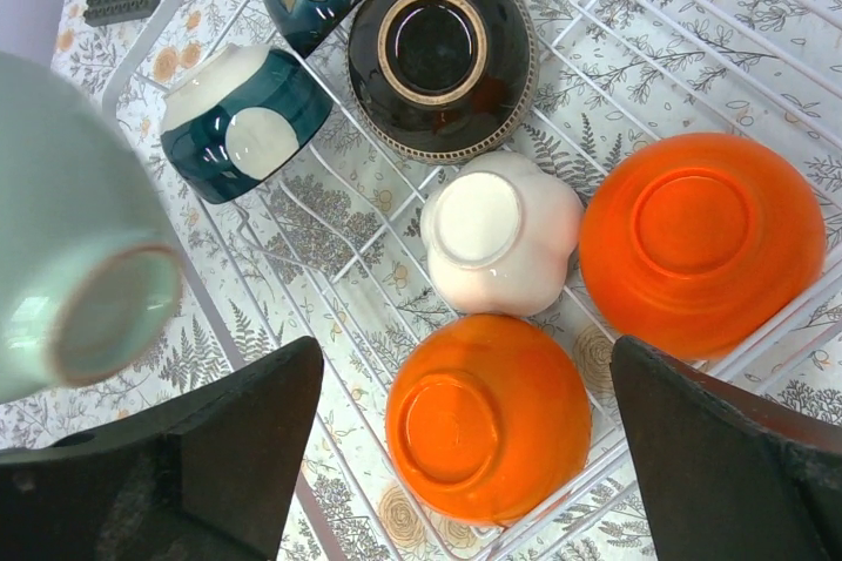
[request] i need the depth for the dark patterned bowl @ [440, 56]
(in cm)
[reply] 24.5
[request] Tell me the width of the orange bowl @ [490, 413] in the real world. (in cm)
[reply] 10.2
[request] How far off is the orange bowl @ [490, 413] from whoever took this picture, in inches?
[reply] 9.2
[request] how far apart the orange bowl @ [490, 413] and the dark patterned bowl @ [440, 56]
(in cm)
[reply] 17.1
